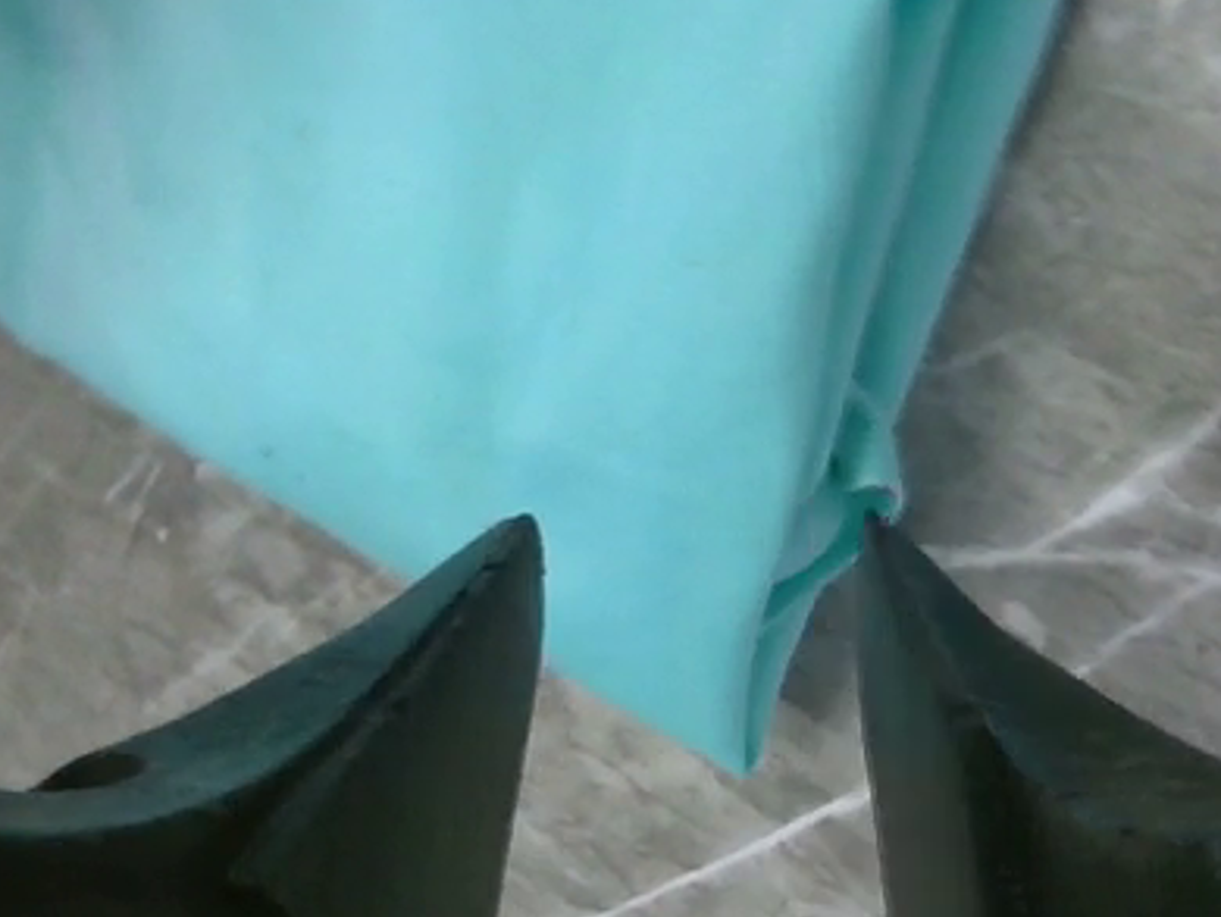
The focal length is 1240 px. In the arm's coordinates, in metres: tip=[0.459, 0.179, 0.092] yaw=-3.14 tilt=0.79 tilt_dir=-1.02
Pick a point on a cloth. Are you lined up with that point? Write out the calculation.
Cloth: pixel (474, 73)
Where the gripper would land if lowered straight down: (859, 452)
Error right in the image ≈ -0.069 m
Error up in the image ≈ 0.058 m
Image right, in the arm's axes = (cos(yaw), sin(yaw)) = (cos(-3.14), sin(-3.14)) = (-1.000, -0.002)
Image up, in the arm's axes = (-sin(yaw), cos(yaw)) = (0.002, -1.000)
Move = error right · image right + error up · image up = -0.069 · (-1.000, -0.002) + 0.058 · (0.002, -1.000) = (0.069, -0.058) m
New position = tip + move = (0.459, 0.179) + (0.069, -0.058) = (0.528, 0.121) m
Distance to move = √(0.069² + (-0.058)²) = 0.090 m
Lined up (within 0.02 m)? 0.090 ≥ 0.02, so no
